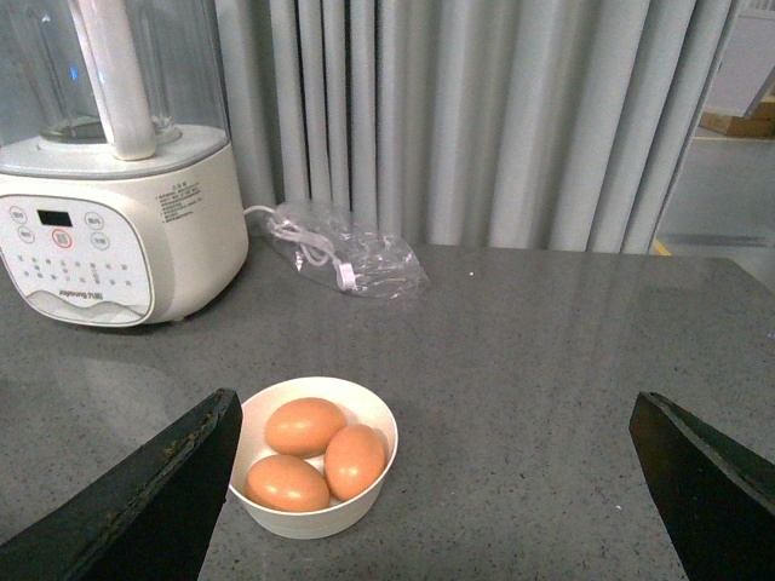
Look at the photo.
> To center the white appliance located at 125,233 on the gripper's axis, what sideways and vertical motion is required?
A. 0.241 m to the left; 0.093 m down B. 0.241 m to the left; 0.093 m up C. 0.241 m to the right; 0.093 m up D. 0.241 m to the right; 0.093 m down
A
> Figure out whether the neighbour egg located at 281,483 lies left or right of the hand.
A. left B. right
A
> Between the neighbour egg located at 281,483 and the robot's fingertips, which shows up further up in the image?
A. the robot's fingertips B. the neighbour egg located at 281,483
A
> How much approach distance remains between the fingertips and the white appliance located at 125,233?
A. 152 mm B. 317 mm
B
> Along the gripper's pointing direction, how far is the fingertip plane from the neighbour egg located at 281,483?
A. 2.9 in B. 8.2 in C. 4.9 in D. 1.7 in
C
